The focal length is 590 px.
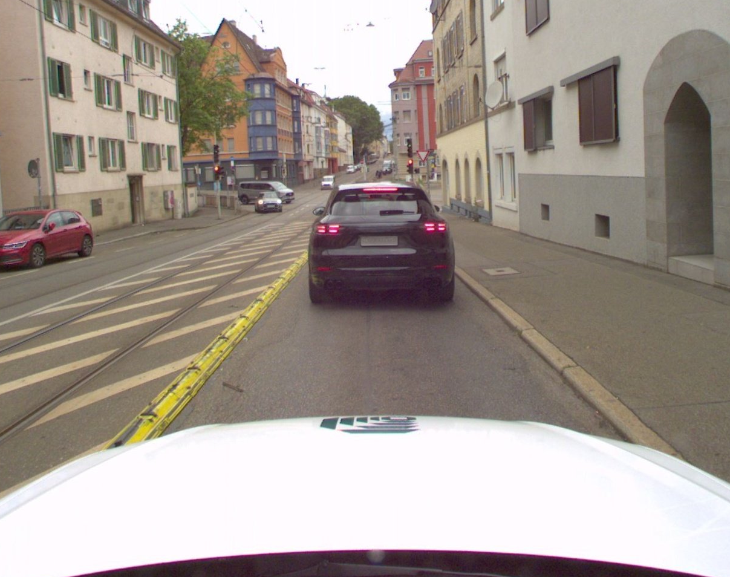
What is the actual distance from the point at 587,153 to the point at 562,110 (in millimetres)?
1639

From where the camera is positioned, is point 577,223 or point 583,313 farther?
point 577,223

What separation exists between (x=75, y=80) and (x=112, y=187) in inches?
213

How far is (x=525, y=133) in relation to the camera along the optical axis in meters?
14.8

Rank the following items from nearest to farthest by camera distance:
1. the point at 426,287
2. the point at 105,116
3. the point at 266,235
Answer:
the point at 426,287 → the point at 266,235 → the point at 105,116

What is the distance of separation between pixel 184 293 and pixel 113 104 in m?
22.3

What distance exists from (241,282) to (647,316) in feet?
20.9

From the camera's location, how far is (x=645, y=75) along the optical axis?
8.48 metres

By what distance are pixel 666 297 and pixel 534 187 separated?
8.16 meters

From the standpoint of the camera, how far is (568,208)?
12320 millimetres

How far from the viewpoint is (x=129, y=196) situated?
29.3 m

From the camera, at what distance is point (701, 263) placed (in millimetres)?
7881

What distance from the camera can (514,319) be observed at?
6.57 meters

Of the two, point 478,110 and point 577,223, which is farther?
point 478,110

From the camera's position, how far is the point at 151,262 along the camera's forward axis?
1433 cm

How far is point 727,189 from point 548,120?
8051 mm

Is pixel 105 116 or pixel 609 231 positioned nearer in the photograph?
pixel 609 231

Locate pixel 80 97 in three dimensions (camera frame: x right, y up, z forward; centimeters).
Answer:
(-1228, 812, 2423)

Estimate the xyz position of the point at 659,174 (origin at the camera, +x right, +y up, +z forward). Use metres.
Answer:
(4.27, 1.65, 8.40)

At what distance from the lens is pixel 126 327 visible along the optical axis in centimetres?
707

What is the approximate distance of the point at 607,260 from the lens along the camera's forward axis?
33.2 feet

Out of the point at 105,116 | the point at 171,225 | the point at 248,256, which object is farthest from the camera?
the point at 171,225

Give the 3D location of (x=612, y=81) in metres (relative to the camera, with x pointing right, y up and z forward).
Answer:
(4.15, 3.41, 9.43)
